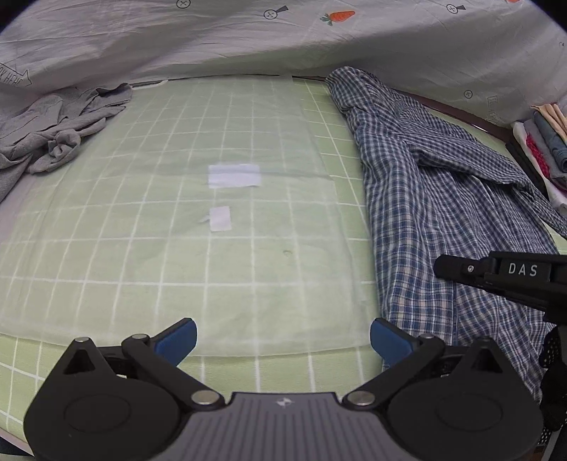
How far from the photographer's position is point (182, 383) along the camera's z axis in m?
0.065

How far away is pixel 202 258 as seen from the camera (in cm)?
21.7

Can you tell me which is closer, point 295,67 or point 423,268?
point 423,268

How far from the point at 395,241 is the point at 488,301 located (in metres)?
0.123

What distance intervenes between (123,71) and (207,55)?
19.9 cm

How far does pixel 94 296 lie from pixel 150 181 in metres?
0.143

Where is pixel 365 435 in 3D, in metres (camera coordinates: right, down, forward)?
(0.018, 0.039, 0.046)

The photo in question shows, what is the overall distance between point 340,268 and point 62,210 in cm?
31.3

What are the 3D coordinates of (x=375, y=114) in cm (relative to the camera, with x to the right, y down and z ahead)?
(13.9, -21.7, 34.0)

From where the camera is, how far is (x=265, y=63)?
0.452 m

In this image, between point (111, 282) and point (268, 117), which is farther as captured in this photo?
point (268, 117)

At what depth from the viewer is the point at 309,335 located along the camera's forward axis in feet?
0.628

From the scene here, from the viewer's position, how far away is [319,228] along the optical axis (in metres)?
0.251

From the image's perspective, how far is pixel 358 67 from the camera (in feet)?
1.615

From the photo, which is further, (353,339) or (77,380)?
(353,339)

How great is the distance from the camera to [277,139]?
0.332m

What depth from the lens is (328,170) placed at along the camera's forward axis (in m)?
0.306

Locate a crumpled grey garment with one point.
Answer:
(53,131)
